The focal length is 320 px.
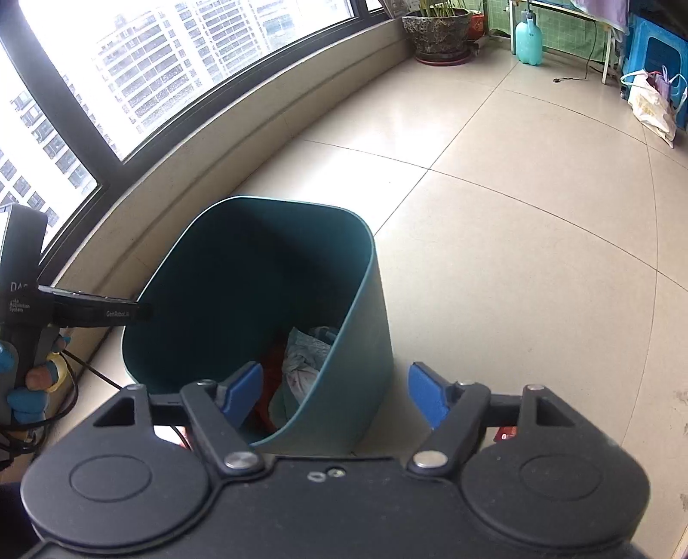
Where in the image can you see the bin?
[361,344]

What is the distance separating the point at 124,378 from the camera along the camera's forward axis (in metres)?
0.57

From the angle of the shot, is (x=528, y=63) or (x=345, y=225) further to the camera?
(x=528, y=63)

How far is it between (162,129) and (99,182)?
0.652 ft

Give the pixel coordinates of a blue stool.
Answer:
(658, 47)

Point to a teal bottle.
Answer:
(529, 41)

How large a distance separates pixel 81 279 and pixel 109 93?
1.446ft

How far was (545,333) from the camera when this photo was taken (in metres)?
0.43

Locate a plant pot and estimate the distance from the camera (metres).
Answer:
(440, 32), 0.906 metres

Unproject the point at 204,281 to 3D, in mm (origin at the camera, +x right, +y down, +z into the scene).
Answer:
(-153, -14, 341)

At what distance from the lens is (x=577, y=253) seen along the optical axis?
485 millimetres

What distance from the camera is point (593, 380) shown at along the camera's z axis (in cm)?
37.1

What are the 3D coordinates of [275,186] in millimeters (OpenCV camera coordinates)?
(-161, -274, 773)

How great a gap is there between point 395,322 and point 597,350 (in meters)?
0.36

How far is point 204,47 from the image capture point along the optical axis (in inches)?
23.89

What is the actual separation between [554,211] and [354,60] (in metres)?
0.85

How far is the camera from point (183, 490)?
0.147 ft

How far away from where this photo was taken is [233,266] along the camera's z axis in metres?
0.37

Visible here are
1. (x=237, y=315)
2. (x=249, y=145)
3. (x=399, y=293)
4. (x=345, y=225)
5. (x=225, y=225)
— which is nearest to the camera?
(x=345, y=225)

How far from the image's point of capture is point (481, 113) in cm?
77.7

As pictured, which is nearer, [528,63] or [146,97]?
[146,97]
